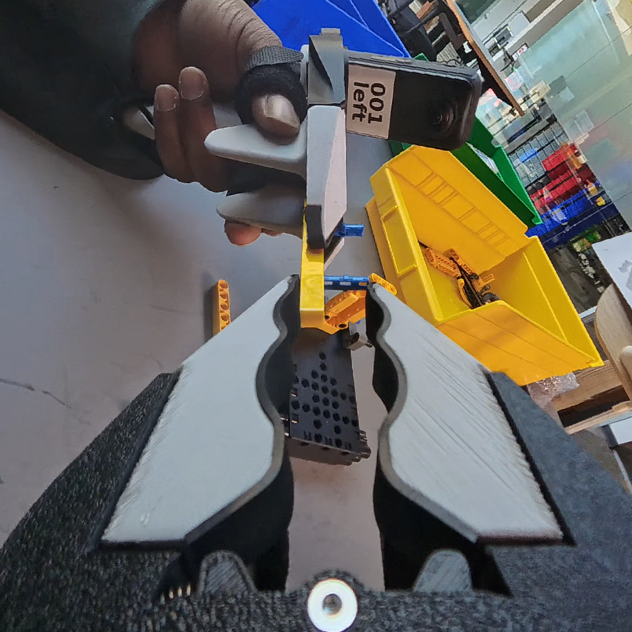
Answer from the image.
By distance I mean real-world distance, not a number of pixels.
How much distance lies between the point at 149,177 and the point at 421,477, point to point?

27.6 cm

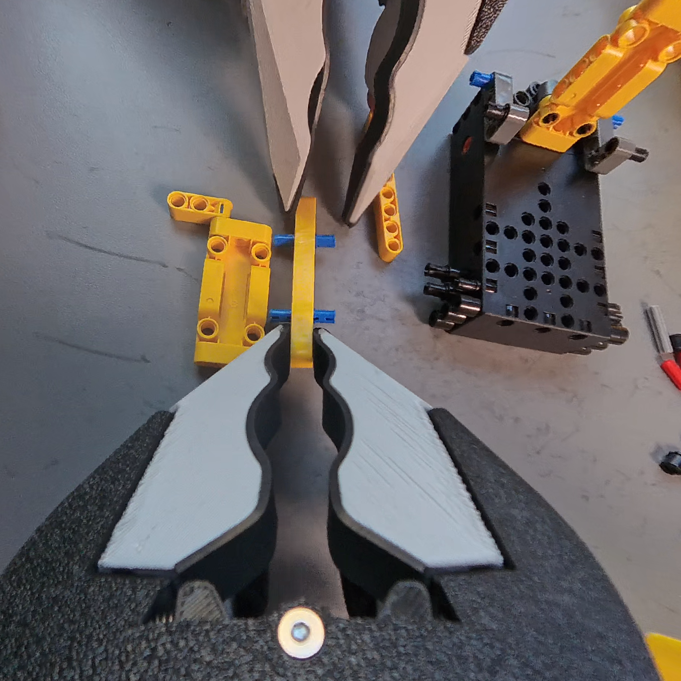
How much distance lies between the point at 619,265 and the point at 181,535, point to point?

23.2 cm

